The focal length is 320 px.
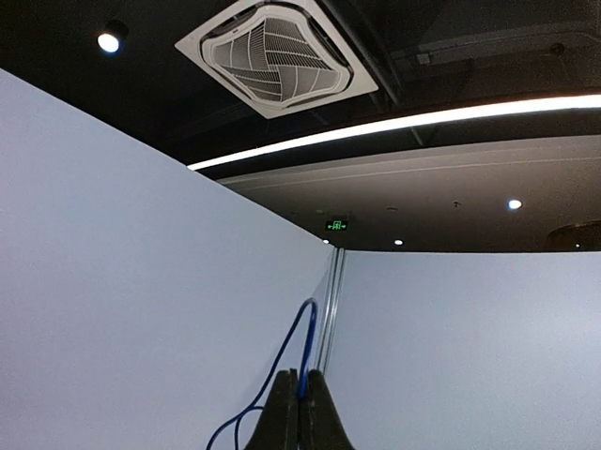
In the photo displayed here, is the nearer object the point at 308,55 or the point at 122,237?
the point at 122,237

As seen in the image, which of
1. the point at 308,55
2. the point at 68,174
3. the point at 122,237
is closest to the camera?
the point at 68,174

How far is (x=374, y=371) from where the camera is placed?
2.605 ft

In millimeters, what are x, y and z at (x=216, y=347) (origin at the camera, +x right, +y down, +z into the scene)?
(-163, 255, 597)

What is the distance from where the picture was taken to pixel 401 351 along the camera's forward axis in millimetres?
775

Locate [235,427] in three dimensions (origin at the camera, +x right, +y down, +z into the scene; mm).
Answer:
(-142, 472, 619)

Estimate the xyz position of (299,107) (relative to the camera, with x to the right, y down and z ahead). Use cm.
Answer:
(1.1, -78.5, 212.2)

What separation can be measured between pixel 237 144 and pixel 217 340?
2861mm

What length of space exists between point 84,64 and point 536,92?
359.7cm

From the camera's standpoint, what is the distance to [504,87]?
2011mm

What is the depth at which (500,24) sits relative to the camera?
1.428 m

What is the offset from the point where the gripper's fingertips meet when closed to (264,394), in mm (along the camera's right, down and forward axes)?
(-81, 370, 604)

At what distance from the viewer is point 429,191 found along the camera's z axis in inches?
111.49

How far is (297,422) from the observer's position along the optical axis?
7.1 centimetres

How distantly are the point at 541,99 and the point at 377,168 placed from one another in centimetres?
148.9

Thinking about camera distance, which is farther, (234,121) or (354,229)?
(354,229)

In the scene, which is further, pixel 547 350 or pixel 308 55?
pixel 308 55

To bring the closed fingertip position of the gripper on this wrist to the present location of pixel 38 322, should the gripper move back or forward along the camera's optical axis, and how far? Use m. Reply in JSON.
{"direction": "forward", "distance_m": 0.245}

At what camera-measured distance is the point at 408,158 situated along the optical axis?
242.6 cm

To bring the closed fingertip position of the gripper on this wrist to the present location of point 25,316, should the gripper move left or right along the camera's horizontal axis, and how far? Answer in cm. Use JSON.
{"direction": "left", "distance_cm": 38.2}

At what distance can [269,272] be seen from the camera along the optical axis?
73.2 cm

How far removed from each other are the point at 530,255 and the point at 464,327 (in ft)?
0.822

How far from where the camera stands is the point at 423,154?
2359 mm

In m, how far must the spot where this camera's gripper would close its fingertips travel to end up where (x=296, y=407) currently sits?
0.017

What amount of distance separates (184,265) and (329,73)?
5.154ft

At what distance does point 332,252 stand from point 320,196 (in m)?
2.531

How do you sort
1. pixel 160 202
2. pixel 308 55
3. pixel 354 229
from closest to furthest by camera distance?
pixel 160 202
pixel 308 55
pixel 354 229
